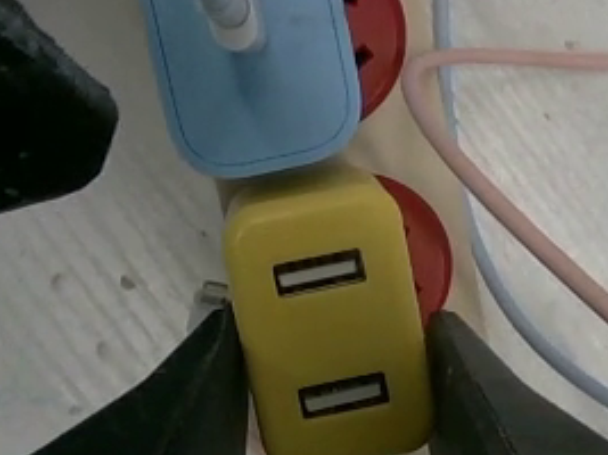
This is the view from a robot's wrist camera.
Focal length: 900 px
Question: Let me know the depth of point (167, 349). No need to be exact. Reply in plain English.
Answer: The picture puts point (167, 349) at a depth of 202 millimetres.

Question: Estimate depth: point (231, 71). No need to be exact. Reply in plain English.
Answer: The range from the camera to point (231, 71) is 122 millimetres.

Question: Roughly how much farther back than point (442, 396) is point (417, 69)? No need to be exact. Reply in plain English.
Answer: Point (417, 69) sits deeper in the scene than point (442, 396), by 52 millimetres.

Question: I'd like the distance from the camera to point (1, 199). No need to be exact. Reply in plain English.
Answer: The z-distance from the camera to point (1, 199) is 93 millimetres.

Question: Point (340, 381) is how far from the camera? No need to be exact. Reply in plain English.
Answer: In camera coordinates, point (340, 381) has a depth of 126 millimetres.

Question: Point (94, 274) is how far from the camera? No need to be exact. Reply in plain English.
Answer: Relative to the camera, point (94, 274) sits at a depth of 200 millimetres.

